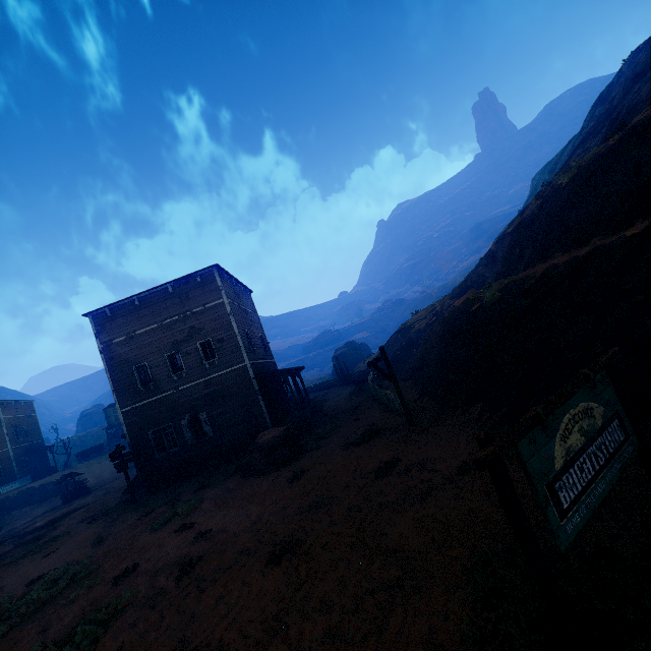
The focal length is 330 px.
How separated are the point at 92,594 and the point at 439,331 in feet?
50.2

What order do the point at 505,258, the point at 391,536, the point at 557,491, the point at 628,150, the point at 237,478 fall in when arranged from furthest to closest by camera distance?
the point at 505,258, the point at 237,478, the point at 628,150, the point at 391,536, the point at 557,491

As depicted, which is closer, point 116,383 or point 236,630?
point 236,630

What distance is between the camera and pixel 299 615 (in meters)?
5.09

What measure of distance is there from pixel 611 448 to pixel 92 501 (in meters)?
30.6

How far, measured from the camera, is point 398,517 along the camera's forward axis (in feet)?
22.1

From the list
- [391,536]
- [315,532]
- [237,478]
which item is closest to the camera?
[391,536]

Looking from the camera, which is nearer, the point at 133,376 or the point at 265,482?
the point at 265,482

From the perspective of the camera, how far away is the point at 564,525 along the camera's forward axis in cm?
339

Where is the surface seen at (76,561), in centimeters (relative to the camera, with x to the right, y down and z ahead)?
(-895, 851, 1172)

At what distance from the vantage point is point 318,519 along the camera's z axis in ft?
25.8

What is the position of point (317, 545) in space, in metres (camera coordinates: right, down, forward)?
(-0.16, 4.59, 6.78)

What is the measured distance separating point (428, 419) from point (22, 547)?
74.2ft

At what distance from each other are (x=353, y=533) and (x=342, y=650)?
101 inches

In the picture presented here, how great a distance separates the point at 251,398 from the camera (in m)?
18.7

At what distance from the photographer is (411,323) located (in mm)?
33281

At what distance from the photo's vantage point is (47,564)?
13.1 metres

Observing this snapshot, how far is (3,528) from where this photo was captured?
91.6ft

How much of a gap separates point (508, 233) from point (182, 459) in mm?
23782

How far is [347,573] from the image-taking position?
5.64m

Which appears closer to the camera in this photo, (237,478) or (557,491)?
(557,491)

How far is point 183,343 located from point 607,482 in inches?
756

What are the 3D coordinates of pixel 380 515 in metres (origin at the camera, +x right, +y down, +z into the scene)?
(1.20, 4.10, 7.03)
